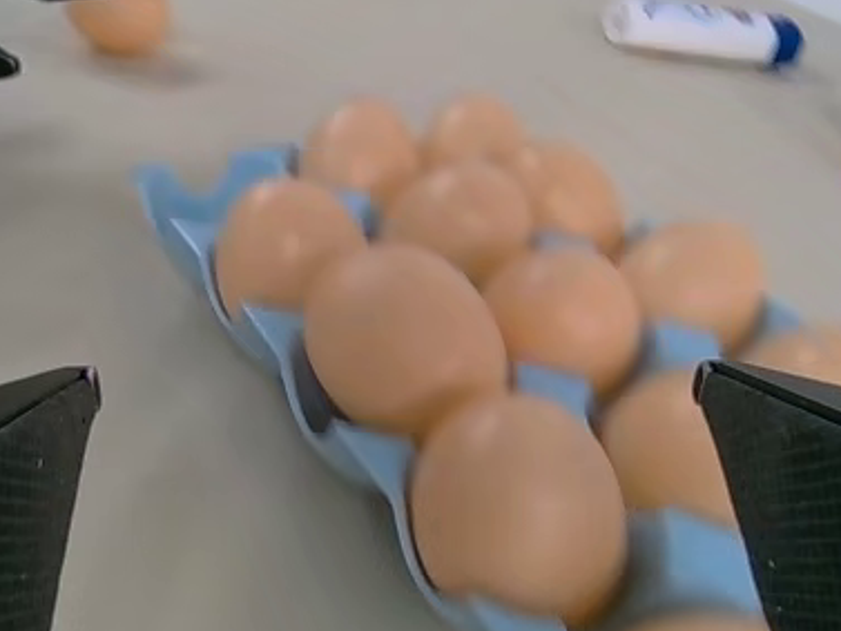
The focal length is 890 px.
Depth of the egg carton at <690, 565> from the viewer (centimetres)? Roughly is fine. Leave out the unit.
17
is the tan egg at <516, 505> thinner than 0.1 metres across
yes
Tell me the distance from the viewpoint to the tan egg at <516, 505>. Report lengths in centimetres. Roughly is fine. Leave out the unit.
17
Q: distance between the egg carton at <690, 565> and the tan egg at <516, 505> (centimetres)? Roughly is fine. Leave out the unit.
4
